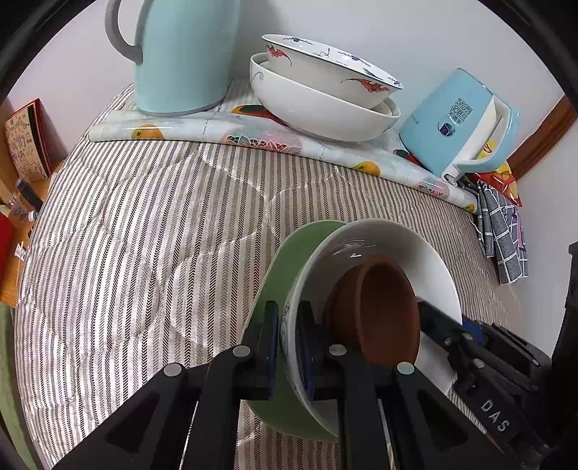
Does point x=172, y=177 or point x=376, y=281 sit farther from the camera? Answer in JSON.
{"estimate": "point x=172, y=177"}
Need to know the nearer one: point x=435, y=370 or point x=220, y=357. Answer in JSON.
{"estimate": "point x=220, y=357"}
Length of the straight line joining point x=172, y=177 and point x=300, y=414? Measure in inches. Answer in JSON.
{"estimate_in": 8.2}
In this image, which is closer: point x=383, y=155 or point x=300, y=414? Answer in JSON.
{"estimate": "point x=300, y=414"}
Would you say point x=242, y=173 sits under 10 in away from the camera? Answer in JSON.
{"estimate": true}
